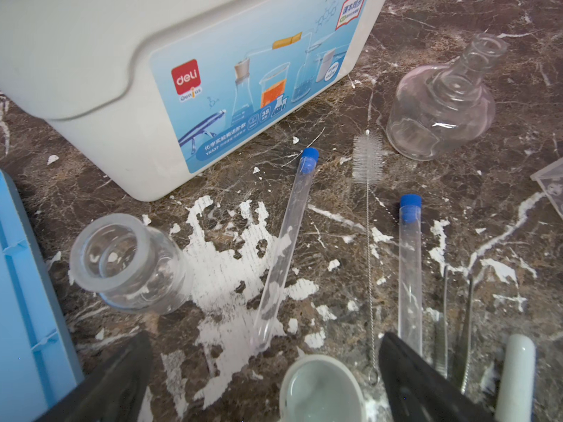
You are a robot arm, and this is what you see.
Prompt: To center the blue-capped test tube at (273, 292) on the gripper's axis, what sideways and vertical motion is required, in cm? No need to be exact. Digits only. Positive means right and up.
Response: [1, -4]

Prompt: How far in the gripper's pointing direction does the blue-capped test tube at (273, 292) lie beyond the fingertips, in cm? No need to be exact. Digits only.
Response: 7

